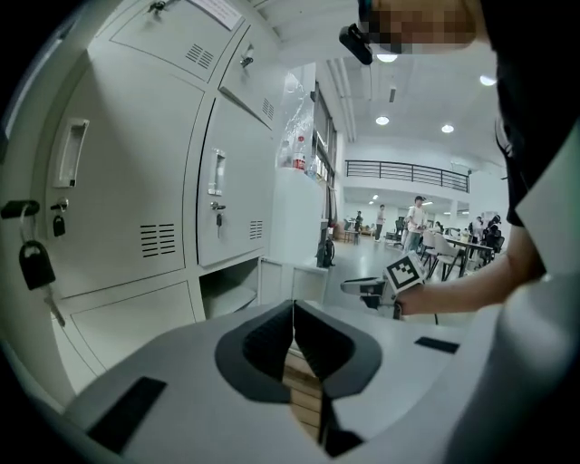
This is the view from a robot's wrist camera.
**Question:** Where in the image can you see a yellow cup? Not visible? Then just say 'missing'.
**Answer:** missing

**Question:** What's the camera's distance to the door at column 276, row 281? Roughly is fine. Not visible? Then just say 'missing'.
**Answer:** About 504 mm.

